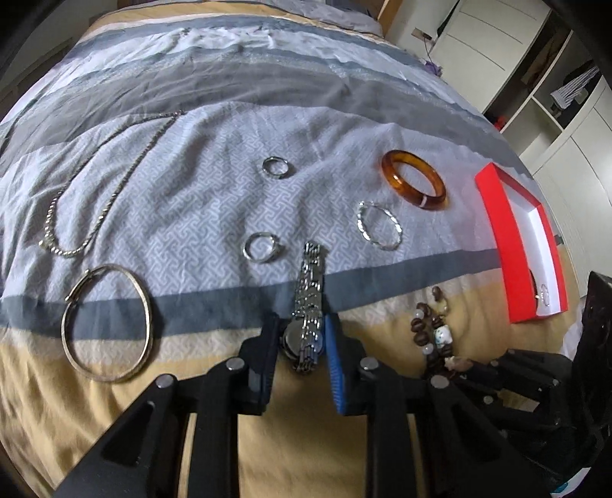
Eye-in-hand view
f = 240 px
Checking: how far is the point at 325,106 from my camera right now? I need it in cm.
About 22.5 cm

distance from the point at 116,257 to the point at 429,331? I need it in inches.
About 8.0 in

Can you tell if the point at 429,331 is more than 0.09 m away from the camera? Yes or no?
Yes

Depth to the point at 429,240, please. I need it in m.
About 0.176 m

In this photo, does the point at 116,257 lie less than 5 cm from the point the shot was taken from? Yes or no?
No

